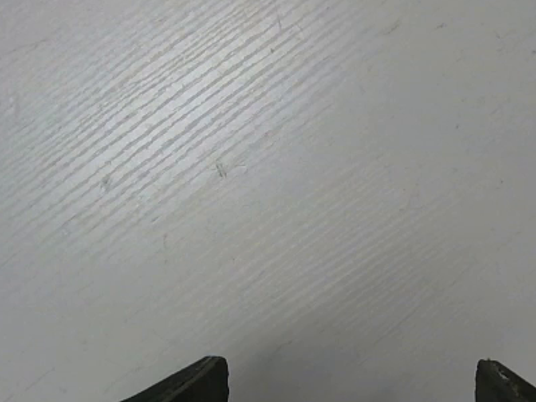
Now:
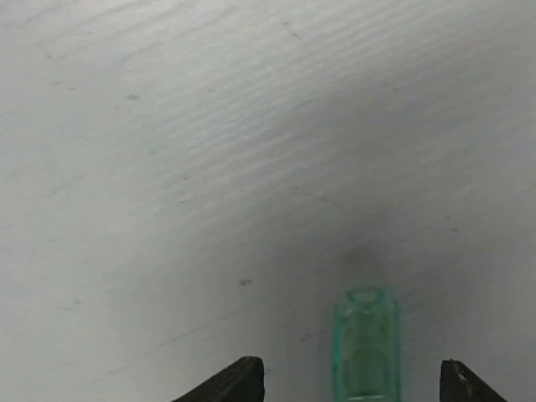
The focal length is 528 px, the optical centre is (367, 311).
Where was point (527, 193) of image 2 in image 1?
out of view
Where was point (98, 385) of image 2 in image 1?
[510, 243]
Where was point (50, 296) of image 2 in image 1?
[488, 179]
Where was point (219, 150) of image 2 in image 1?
out of view
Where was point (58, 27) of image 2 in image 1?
[503, 21]
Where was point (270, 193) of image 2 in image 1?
out of view
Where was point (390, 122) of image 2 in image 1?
out of view
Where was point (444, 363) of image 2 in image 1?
on the gripper
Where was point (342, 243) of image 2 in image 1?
out of view
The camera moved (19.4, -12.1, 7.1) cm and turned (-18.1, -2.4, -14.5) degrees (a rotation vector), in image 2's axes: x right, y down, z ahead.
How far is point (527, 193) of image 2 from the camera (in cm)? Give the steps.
In image 1: out of view, so can't triangulate
Depth by eye ≈ 16.1 cm
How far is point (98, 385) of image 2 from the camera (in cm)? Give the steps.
In image 1: (510, 243)
Lens distortion: small
Without the rotation = (510, 243) rotated by (18.1, 2.4, 14.5) degrees = (584, 107)
Shift in x = 584 − 98 = 486 px
Pixels from centre = 584 − 367 = 217 px
Depth = (focal length × move right − pixels from centre × move ahead) ÷ shift = (528 × 19.4 − 217 × 7.1) ÷ 486 = (10243.2 − 1540.7) ÷ 486 = 8702.5 ÷ 486 = 17.9 cm
